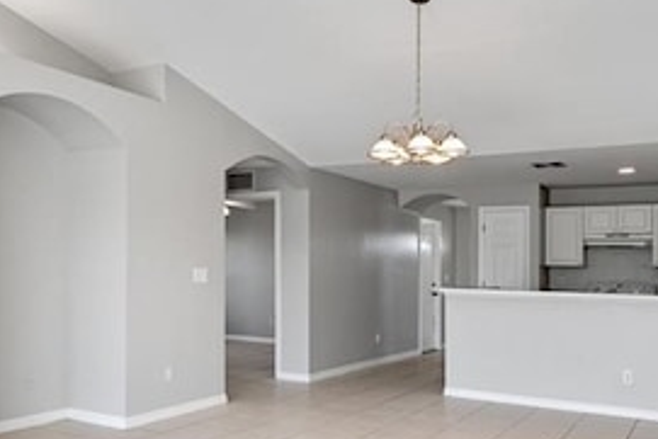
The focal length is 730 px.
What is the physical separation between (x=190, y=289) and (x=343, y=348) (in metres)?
2.82

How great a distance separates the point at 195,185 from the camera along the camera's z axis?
616 centimetres

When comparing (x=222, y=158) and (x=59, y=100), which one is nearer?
(x=59, y=100)

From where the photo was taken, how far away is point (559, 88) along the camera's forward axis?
5.66 m

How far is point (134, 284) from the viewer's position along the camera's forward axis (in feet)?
18.0

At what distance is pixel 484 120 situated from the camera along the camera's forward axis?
6347 mm

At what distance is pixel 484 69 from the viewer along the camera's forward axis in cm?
553

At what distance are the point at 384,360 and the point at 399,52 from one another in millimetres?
4861

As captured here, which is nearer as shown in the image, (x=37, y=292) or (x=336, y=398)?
(x=37, y=292)

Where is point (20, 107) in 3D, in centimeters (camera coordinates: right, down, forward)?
(-222, -80, 514)

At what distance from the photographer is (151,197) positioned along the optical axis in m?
5.69

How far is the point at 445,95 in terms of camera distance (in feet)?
19.7

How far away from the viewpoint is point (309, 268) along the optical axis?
779cm

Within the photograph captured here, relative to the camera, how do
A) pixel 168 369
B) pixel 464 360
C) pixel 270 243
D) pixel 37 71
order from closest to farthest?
pixel 37 71 < pixel 168 369 < pixel 464 360 < pixel 270 243

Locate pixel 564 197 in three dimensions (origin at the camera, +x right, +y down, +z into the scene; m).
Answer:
(3.05, -0.27, 9.74)

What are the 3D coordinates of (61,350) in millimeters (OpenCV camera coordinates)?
(-2141, 1052, 5657)

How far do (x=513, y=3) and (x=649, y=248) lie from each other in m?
5.63

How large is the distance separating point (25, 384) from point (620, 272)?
23.8 ft

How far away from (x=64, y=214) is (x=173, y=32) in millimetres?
1681

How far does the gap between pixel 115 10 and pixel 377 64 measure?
196 cm

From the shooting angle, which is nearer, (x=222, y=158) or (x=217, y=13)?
(x=217, y=13)

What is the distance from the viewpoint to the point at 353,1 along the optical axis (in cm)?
481

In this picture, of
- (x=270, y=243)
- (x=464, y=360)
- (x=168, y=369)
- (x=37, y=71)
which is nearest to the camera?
(x=37, y=71)
